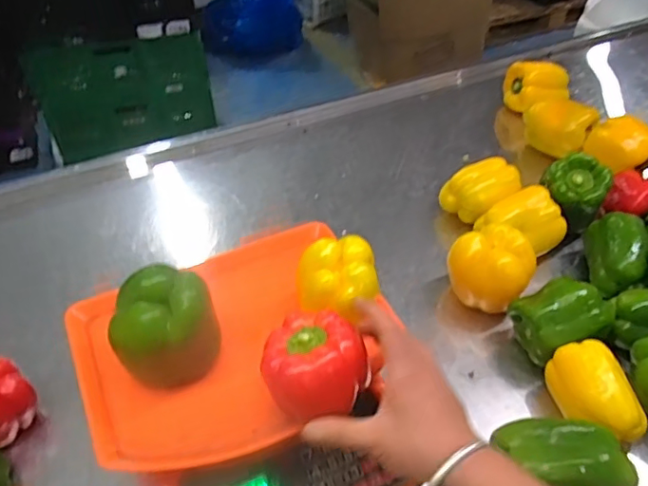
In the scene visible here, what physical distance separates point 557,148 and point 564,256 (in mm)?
220

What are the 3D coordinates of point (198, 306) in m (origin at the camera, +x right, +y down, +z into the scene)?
(-0.102, 0.051, 0.452)

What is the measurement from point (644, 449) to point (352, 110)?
2.317ft

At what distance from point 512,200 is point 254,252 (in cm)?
36.7

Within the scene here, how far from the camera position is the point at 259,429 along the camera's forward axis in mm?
466

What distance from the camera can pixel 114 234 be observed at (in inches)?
31.35

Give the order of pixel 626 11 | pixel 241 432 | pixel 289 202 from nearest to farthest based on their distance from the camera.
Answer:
pixel 241 432
pixel 289 202
pixel 626 11

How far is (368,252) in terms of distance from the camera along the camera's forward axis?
52.0cm

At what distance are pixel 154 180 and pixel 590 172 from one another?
2.097 ft

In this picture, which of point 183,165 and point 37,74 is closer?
point 183,165

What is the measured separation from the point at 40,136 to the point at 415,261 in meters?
1.794

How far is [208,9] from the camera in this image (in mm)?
2531

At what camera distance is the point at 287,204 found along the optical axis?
0.860m

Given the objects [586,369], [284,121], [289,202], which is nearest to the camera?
[586,369]

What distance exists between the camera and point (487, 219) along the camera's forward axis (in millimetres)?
735

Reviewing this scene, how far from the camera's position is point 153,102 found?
2.012 m

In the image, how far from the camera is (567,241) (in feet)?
2.628

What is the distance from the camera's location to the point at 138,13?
1770 mm

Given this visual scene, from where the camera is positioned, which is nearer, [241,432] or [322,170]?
[241,432]

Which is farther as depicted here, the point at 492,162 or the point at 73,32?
the point at 73,32

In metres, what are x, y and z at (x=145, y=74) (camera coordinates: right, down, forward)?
(-0.613, -0.580, 1.927)

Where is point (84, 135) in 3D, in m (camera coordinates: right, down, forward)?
(-0.869, -0.391, 2.031)

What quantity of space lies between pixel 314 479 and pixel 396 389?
0.498ft
